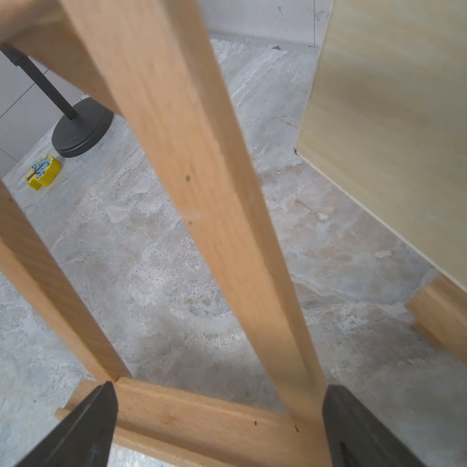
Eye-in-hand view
> What's the distance to the wooden easel from the camera position? Reply in plain English.
From where the picture was taken, the wooden easel is about 0.054 m away.
> Along the hand's up/down axis, how far is the wooden easel from the gripper's pointing line? Reply in plain English.
In the gripper's frame, the wooden easel sits relative to its pointing line, up or down, at 0.097 m up.
> Is the wooden easel located on the left relative to the gripper in this image? Write 1 for yes and 0 for no.
1
